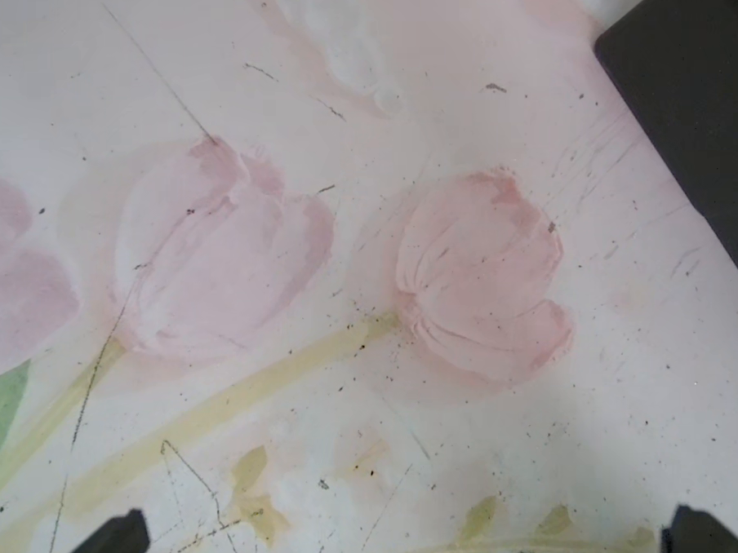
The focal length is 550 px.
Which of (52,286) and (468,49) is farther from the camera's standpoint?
(468,49)

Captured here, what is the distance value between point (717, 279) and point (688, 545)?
311mm

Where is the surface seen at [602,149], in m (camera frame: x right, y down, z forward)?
(0.147, -0.075, 0.330)

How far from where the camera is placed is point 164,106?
10.14 inches

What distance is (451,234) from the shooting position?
0.291 m

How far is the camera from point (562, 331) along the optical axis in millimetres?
304

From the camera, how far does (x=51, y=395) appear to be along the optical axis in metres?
0.231

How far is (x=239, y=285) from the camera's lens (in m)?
0.257

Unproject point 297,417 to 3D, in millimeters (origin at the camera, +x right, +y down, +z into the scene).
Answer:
(-31, 59, 257)

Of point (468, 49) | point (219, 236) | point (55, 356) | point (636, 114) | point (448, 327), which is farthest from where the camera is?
point (636, 114)

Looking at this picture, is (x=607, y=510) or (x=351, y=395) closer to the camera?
(x=351, y=395)

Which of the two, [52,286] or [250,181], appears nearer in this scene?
[52,286]

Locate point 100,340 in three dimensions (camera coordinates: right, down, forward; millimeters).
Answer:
(-109, 24, 238)

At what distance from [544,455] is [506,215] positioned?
0.122 metres

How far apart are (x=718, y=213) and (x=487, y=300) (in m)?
0.169

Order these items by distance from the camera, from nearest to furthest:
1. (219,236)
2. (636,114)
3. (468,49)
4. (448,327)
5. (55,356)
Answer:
(55,356), (219,236), (448,327), (468,49), (636,114)

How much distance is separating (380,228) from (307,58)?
0.298ft

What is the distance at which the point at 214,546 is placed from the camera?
240 mm

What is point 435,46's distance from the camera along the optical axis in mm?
305

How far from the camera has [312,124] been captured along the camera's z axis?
0.909ft

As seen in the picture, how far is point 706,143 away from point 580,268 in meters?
0.103

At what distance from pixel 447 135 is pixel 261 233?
0.115 m

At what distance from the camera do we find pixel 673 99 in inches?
12.10
